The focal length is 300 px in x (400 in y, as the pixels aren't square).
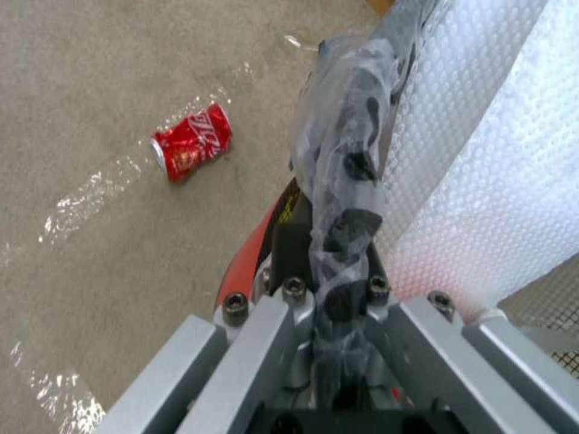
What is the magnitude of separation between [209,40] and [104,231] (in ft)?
1.131

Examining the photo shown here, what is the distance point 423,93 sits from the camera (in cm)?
13.5

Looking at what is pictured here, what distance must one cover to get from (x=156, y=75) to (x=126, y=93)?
0.192 feet

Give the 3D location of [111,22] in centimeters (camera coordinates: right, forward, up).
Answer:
(-32.8, 54.2, 27.0)

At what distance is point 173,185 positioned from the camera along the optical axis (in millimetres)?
484

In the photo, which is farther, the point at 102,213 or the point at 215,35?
the point at 215,35

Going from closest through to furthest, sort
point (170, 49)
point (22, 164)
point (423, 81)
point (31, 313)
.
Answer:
point (423, 81)
point (31, 313)
point (22, 164)
point (170, 49)

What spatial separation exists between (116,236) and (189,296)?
0.127 metres

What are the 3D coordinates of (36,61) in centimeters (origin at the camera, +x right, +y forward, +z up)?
(-41.6, 48.4, 19.3)

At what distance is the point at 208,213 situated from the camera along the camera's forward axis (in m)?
0.489

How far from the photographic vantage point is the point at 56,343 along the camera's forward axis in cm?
38.1

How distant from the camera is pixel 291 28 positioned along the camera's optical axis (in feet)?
2.197

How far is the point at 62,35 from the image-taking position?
50.9 centimetres

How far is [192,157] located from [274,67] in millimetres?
251

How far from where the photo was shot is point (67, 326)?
390mm

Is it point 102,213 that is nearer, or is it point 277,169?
point 102,213

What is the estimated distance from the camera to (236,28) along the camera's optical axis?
62.2cm

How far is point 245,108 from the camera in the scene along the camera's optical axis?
57.0 centimetres

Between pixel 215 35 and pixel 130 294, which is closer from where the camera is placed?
pixel 130 294

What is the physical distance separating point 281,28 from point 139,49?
0.979ft

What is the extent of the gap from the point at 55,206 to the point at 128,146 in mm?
122

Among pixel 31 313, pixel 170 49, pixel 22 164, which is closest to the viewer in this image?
pixel 31 313

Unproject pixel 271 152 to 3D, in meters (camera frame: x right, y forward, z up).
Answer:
(-0.032, 0.558, 0.092)
